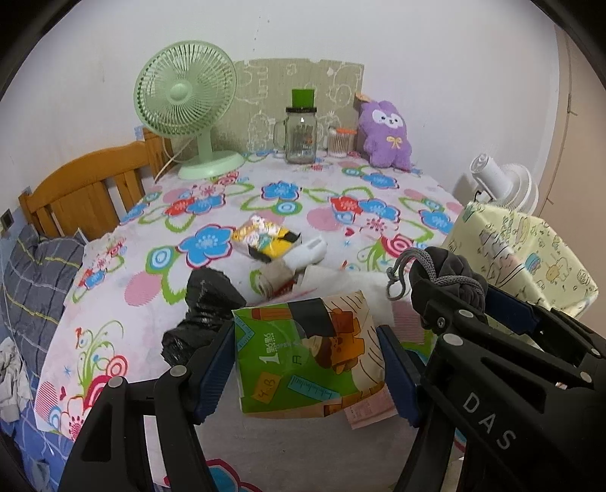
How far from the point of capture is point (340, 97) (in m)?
0.531

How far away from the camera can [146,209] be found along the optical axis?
0.375 meters

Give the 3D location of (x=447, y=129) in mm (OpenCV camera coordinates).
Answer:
(488, -465, 594)

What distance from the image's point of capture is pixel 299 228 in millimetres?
322

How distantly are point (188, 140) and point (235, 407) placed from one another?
694 millimetres

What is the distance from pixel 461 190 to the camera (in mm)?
762

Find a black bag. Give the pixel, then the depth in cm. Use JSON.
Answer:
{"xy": [206, 303], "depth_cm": 18.2}

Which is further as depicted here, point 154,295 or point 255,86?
point 255,86

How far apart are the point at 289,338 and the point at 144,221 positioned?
383 mm

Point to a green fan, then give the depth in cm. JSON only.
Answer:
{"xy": [186, 110], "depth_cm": 32.9}

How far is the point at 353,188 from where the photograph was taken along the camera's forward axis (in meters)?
0.428

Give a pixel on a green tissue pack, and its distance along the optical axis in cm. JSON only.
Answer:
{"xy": [307, 351], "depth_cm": 10.0}

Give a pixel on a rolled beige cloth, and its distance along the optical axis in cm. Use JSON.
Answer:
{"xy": [274, 278], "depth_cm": 22.1}

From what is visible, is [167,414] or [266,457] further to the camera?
[266,457]

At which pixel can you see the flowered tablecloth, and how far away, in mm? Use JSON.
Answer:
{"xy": [212, 242], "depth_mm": 298}

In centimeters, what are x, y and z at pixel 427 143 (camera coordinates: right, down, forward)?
(41.0, -40.9, 63.2)

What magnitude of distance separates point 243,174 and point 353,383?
0.483 m

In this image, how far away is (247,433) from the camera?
135 mm

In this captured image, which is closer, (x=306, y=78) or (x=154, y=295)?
(x=154, y=295)

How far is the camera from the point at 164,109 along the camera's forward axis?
0.311 m

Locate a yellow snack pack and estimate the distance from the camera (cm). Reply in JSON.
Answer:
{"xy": [265, 242], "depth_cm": 25.7}

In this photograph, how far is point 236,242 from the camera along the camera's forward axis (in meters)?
0.270

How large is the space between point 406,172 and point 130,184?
832 mm
